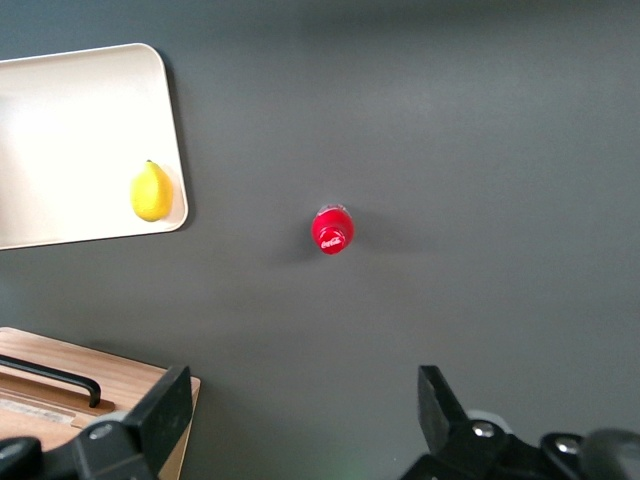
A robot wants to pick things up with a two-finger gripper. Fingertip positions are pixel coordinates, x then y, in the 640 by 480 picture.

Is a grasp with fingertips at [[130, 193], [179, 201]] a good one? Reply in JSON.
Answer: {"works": true}

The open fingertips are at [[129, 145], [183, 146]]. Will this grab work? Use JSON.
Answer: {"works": false, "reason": "misses"}

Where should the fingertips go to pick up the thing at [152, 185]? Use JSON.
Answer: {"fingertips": [[128, 192], [181, 197]]}

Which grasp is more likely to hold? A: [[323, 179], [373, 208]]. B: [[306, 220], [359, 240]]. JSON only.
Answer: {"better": "B", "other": "misses"}

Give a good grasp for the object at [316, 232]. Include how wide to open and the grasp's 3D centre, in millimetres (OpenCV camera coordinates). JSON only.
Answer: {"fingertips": [[305, 227], [356, 233]], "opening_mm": 58, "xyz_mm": [7, -12, 441]}

